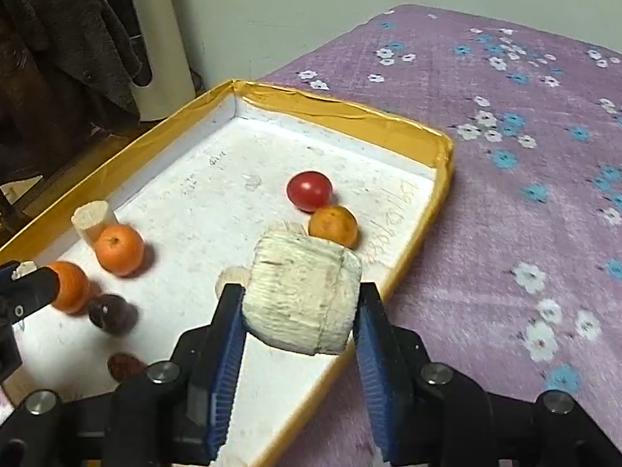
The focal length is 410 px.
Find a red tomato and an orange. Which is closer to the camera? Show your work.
Red tomato: pixel (306, 190), depth ≈ 28.1 cm
Orange: pixel (333, 224), depth ≈ 25.2 cm
Depths: 25.2 < 28.1
Closer to the camera: orange
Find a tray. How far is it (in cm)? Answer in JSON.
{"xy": [202, 184], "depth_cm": 32.8}
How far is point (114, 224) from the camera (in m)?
0.275
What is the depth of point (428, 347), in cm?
20.8
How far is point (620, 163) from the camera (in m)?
0.297
